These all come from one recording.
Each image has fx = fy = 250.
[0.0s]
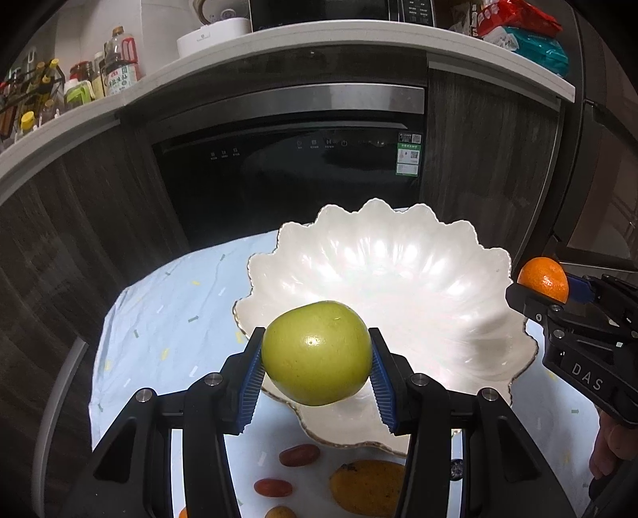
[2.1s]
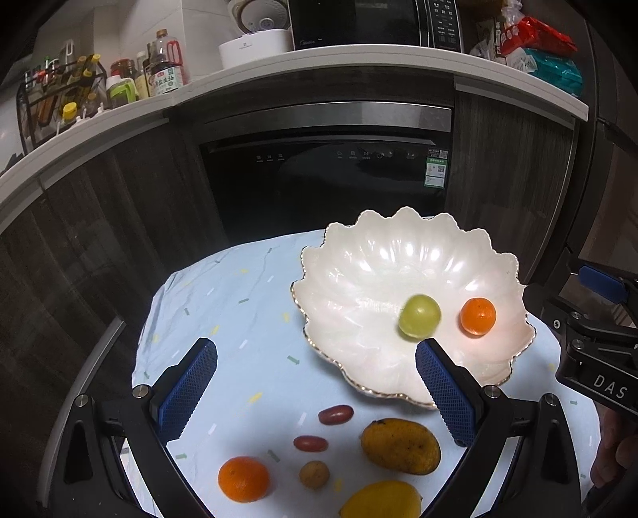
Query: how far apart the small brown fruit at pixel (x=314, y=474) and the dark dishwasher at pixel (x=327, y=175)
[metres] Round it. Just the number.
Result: 0.52
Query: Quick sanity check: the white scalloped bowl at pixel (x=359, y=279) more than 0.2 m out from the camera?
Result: yes
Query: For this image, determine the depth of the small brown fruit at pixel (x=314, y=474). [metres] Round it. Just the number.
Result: 0.15
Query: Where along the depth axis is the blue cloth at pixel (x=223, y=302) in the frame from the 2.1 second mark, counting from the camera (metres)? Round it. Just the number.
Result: 0.33
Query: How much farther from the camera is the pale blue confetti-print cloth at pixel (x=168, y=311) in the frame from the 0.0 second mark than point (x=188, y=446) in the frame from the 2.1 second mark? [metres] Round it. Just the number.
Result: 0.10
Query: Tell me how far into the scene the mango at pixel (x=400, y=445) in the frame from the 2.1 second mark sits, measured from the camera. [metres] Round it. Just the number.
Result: 0.15
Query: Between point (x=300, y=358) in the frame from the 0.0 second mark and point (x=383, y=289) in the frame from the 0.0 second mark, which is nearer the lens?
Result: point (x=300, y=358) in the frame from the 0.0 second mark
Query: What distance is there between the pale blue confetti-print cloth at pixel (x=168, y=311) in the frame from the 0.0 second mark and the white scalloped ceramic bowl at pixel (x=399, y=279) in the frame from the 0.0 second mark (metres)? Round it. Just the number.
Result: 0.30
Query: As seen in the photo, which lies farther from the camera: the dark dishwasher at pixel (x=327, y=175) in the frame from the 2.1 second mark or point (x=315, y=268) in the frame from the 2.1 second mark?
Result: dark dishwasher at pixel (x=327, y=175) in the frame from the 2.1 second mark
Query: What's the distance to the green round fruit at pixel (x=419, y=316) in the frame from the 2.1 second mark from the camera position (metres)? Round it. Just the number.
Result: 0.23
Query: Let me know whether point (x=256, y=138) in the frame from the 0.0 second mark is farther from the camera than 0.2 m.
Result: yes
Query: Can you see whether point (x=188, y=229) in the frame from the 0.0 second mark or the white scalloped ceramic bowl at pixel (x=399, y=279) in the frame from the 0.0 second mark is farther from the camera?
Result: point (x=188, y=229) in the frame from the 0.0 second mark
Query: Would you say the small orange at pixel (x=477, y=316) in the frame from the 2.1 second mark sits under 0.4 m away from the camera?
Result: yes
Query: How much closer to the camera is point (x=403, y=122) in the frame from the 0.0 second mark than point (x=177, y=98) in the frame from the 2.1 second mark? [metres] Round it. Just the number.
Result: 0.06
